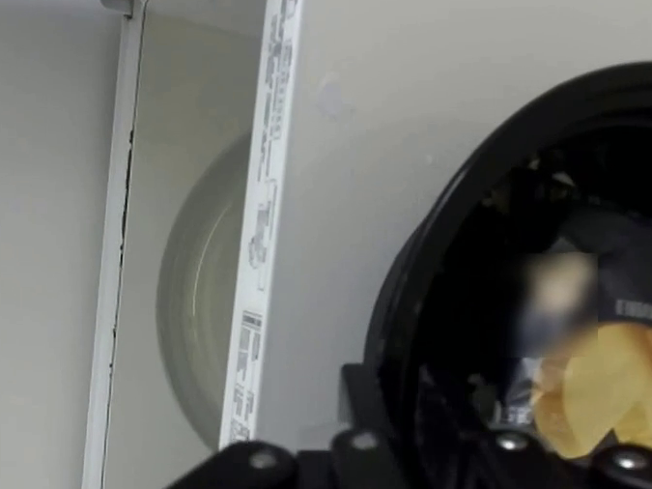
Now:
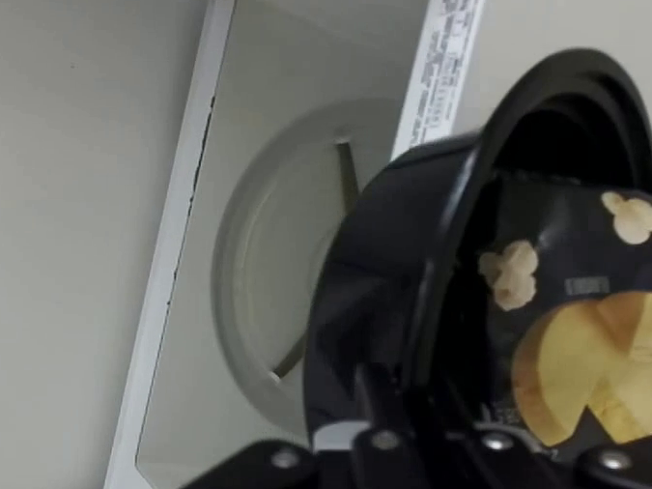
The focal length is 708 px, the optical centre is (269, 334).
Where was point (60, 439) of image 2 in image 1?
out of view
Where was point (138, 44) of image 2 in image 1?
[51, 87]
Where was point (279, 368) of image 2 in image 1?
hidden
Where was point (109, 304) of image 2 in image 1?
[57, 371]
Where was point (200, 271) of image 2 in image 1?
[144, 325]
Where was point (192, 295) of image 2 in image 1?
[138, 352]
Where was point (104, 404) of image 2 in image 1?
[66, 479]
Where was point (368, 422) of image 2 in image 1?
on the gripper
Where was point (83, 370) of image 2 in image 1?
[36, 445]
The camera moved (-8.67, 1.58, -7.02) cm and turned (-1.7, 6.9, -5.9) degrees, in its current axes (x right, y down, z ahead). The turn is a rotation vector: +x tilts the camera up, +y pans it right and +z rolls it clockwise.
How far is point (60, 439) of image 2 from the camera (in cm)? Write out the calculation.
In image 1: out of view, so can't triangulate
Estimated depth ≈ 55.5 cm
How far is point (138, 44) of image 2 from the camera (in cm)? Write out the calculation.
In image 1: (51, 87)
Lens distortion: small
With the camera's turn undone = (51, 87) rotated by (1.7, -6.9, 5.9) degrees = (-20, 25)
Shift in x = -20 - 138 = -158 px
Pixels from centre = -20 - 269 = -289 px
Depth = (focal length * move right - pixels from centre * move ahead) / shift = (708 * (-8.67) - (-289) * (-7.02)) / (-158) = (-6138.36 - 2028.78) / (-158) = -8167.14 / (-158) = 51.7 cm
